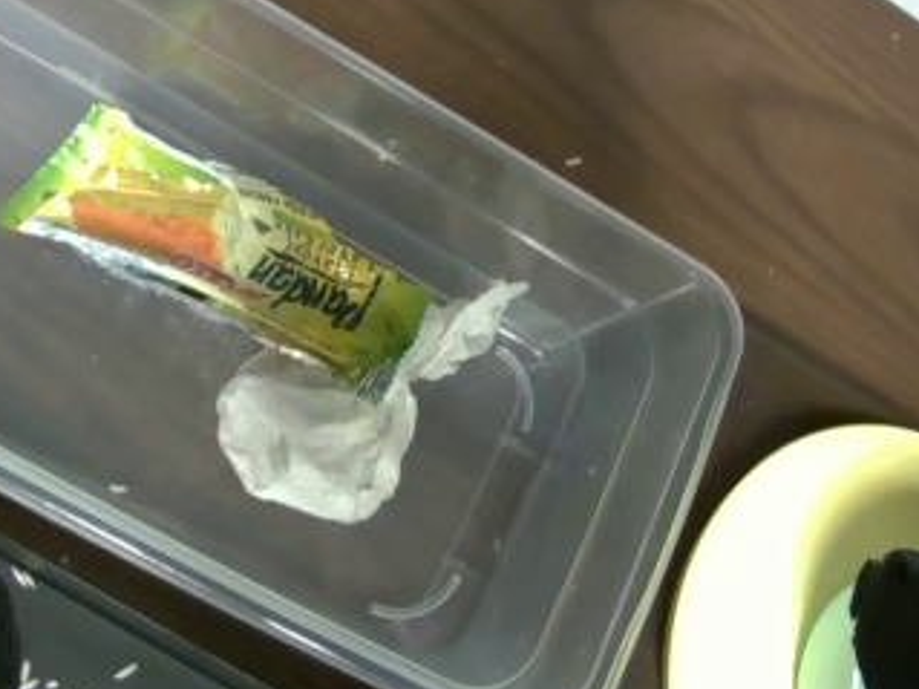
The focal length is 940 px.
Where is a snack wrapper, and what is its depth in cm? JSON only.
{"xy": [214, 234], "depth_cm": 30.0}
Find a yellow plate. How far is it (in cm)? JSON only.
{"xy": [862, 491], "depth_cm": 35.5}
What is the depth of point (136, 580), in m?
0.293
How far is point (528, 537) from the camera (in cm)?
30.6
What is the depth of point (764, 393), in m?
0.370
